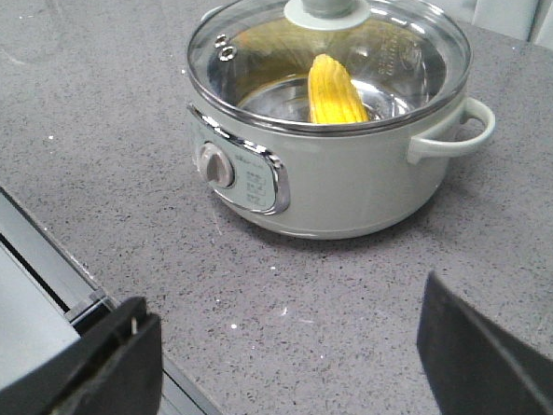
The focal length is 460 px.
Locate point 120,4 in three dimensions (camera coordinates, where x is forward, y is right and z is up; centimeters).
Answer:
(79.1, -26.8, 34.9)

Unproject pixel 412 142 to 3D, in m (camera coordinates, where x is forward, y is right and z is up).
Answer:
(0.332, 0.098, 0.047)

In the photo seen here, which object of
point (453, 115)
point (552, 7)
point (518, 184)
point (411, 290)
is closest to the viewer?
point (453, 115)

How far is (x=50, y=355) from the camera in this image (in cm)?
37.5

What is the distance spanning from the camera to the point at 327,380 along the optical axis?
0.337 metres

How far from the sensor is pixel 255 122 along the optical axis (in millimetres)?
329

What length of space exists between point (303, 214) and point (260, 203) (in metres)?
0.036

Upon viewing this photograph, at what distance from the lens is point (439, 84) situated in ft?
1.230

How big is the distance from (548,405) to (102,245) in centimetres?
41.7

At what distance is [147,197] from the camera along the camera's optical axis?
472mm

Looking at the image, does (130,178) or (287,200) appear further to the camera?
(130,178)

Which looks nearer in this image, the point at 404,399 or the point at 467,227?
the point at 404,399

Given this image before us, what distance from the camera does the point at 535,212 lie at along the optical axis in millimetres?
440

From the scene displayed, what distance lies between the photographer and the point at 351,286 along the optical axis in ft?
1.280

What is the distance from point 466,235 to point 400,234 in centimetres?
5.9

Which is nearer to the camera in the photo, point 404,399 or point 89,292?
point 404,399

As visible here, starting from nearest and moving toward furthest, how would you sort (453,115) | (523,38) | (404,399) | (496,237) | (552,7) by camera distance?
1. (404,399)
2. (453,115)
3. (496,237)
4. (552,7)
5. (523,38)

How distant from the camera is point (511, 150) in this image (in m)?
0.500

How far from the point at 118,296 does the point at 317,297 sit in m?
0.168

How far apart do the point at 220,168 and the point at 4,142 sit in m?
0.327

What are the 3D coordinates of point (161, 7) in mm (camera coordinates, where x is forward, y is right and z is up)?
(774, -193, 336)

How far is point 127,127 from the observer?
21.78 inches

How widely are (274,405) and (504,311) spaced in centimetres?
19.7
